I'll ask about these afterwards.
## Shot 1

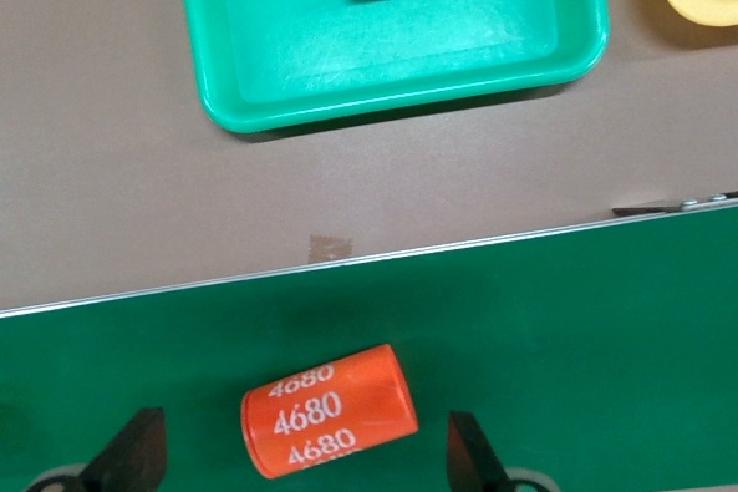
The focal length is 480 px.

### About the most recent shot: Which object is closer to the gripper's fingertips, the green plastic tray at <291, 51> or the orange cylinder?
orange cylinder

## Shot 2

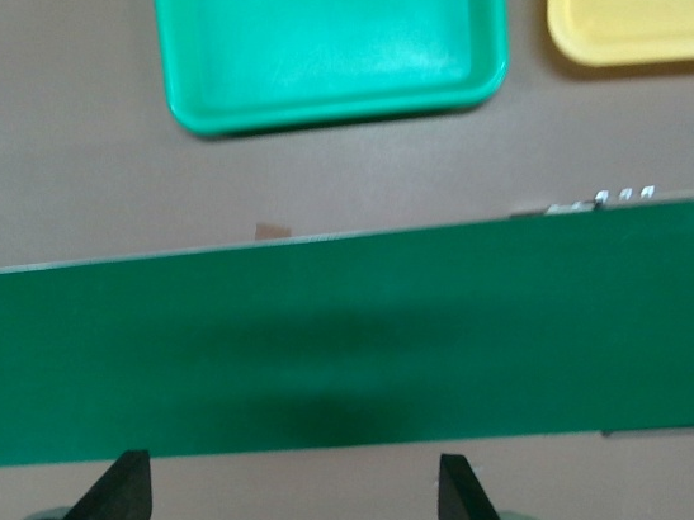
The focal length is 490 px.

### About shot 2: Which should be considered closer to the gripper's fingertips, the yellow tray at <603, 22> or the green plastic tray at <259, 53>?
green plastic tray

